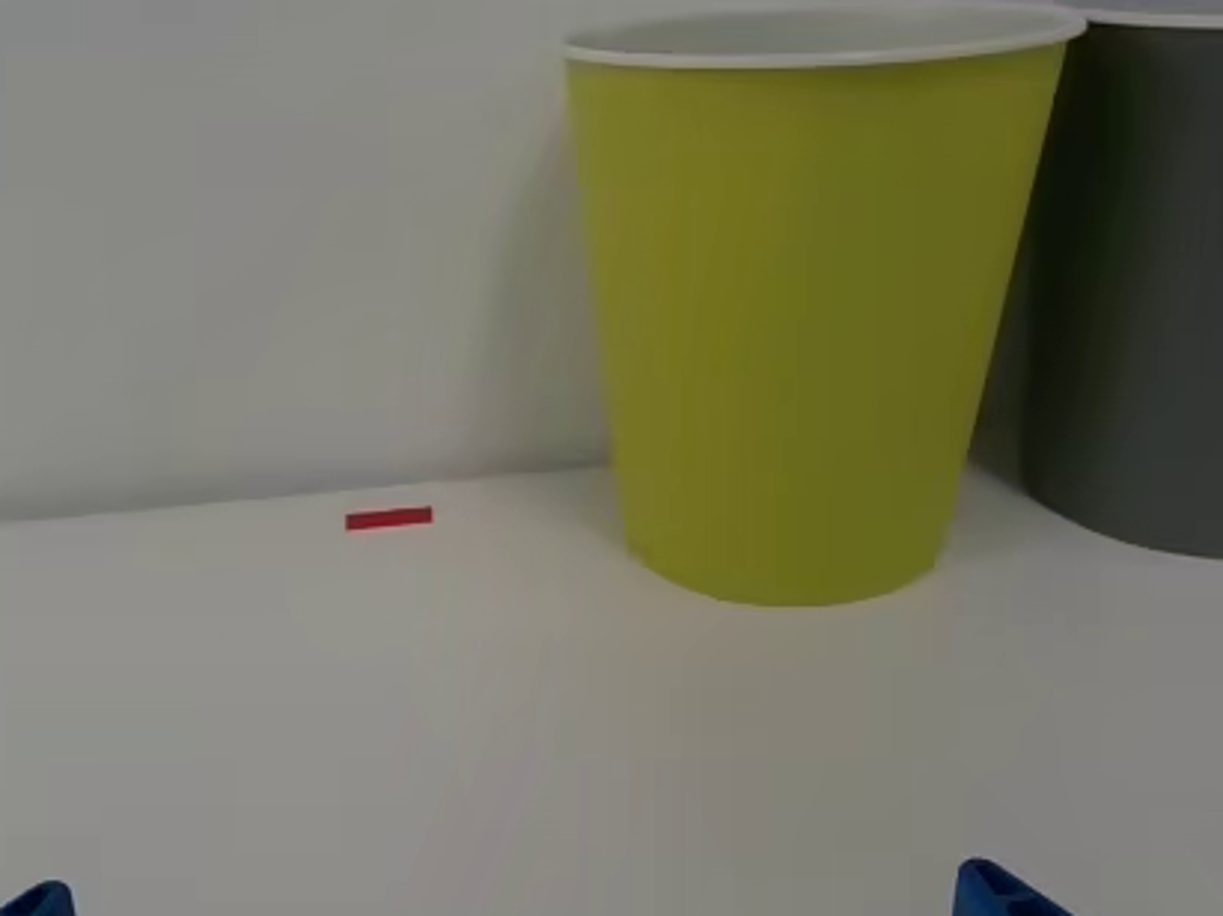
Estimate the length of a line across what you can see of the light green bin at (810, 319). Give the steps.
True size ≈ 28.3 cm
Edge pixels: (823, 6), (853, 600)
Size in pixels = √((853 − 823)² + (600 − 6)²) = 595 px
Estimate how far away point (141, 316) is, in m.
0.605
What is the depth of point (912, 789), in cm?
41.1
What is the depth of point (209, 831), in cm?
41.5
